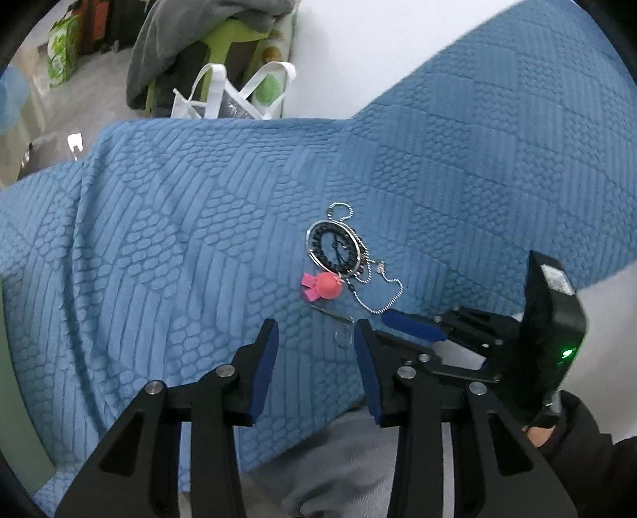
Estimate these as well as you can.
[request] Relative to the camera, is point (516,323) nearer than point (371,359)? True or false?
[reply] false
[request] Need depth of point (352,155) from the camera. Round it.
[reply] 13 in
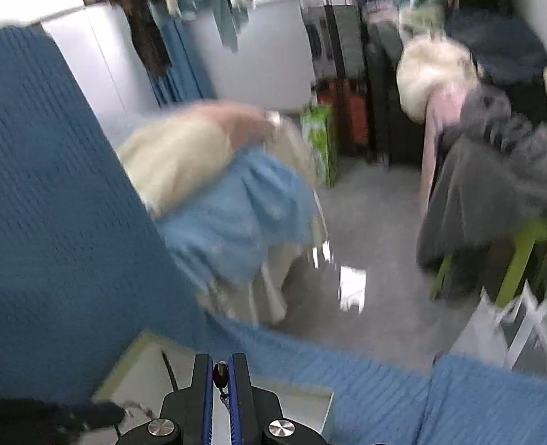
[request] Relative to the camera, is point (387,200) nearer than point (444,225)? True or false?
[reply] false
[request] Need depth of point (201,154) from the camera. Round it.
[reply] 20 in
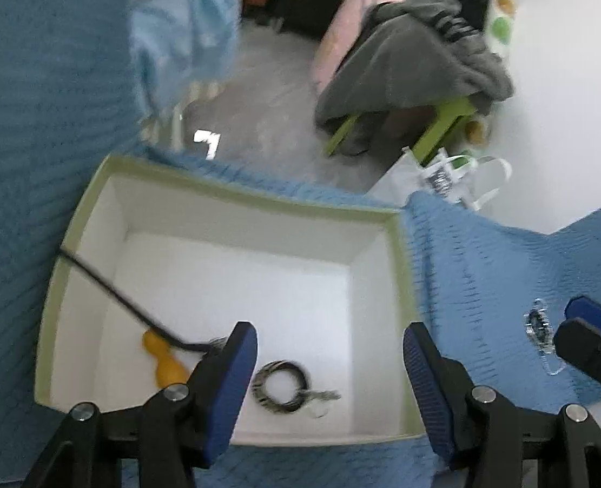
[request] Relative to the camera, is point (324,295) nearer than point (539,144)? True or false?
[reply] true
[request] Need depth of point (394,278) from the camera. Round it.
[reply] 10 in
